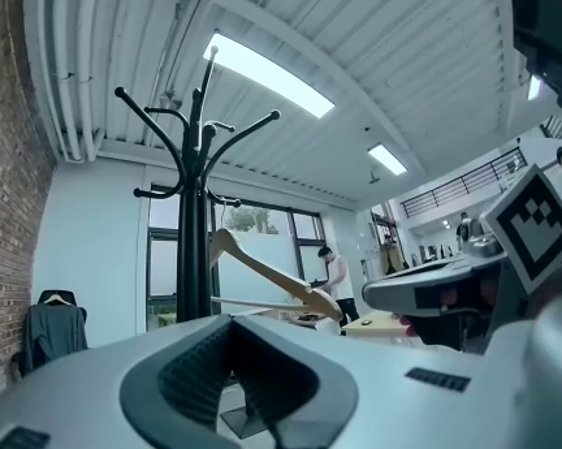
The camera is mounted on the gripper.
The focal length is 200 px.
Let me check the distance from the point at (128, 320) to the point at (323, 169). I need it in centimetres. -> 347 cm
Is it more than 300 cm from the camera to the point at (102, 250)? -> no
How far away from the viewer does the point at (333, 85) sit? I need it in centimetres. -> 178 cm
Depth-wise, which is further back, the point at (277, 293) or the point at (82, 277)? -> the point at (277, 293)
